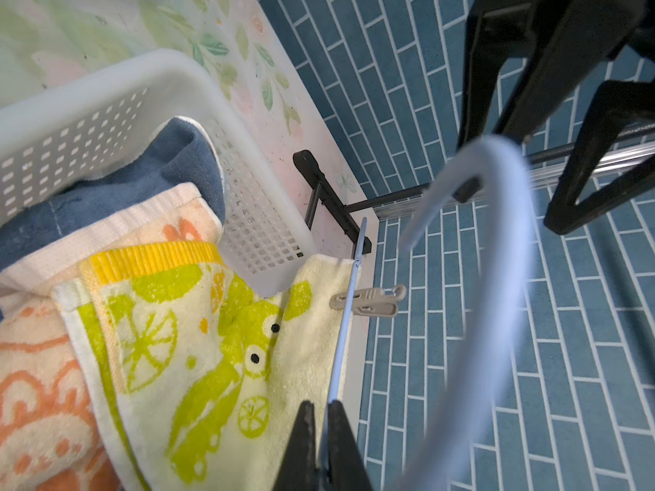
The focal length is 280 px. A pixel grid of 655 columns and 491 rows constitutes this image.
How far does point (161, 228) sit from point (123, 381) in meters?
0.102

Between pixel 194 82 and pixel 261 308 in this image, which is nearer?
pixel 194 82

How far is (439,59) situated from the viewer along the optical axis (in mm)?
555

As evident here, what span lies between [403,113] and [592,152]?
1.867ft

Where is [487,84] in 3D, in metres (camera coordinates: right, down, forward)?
(0.078, -0.074, 0.141)

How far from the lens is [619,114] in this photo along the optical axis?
0.124m

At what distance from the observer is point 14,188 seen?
152 mm

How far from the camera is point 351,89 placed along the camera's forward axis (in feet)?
2.049

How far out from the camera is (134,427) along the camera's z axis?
15.9 cm

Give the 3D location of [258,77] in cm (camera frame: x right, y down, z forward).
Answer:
(-11.3, -25.5, 45.3)

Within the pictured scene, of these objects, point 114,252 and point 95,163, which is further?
point 95,163

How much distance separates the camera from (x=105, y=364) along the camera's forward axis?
153mm

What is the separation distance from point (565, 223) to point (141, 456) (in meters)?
0.296

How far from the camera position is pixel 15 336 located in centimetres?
13.8

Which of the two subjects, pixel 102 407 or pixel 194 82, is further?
pixel 194 82

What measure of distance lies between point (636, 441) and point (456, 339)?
0.277 metres

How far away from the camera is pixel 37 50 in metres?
0.211

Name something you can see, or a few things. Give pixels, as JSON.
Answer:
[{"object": "pale clothespin", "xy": [368, 302]}]
